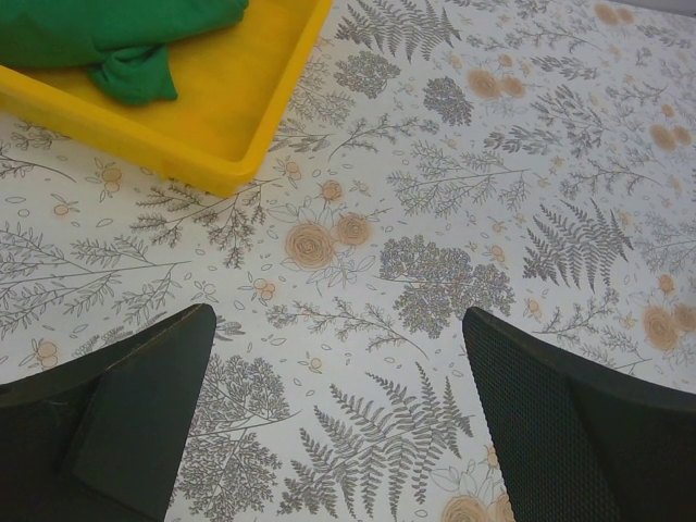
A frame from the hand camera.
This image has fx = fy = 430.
Does dragging the yellow tray at pixel column 207, row 138 leftward take it away from the middle of the image?
=> Yes.
Left or right: which direction should I push the green t-shirt at pixel column 120, row 38 to widen its gap from the photo's centre line?
=> Left.
